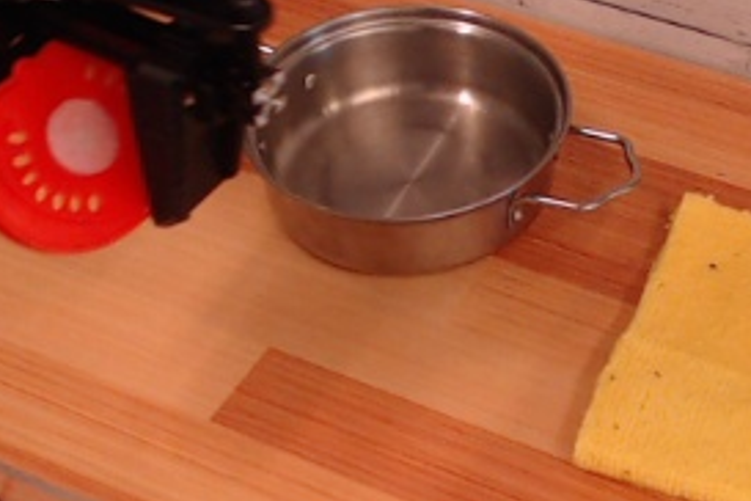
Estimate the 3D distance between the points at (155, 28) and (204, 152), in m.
0.035
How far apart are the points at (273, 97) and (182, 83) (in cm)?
2.2
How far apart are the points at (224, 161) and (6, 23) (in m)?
0.061
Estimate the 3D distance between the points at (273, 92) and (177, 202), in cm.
3.9
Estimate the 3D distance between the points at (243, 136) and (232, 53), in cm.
4.0
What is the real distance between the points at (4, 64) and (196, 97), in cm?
6.3
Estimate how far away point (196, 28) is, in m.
0.374
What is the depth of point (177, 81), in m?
0.369
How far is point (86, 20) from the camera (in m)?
0.387
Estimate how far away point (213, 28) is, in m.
0.374
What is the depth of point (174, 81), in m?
0.369
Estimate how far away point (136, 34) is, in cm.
38.4
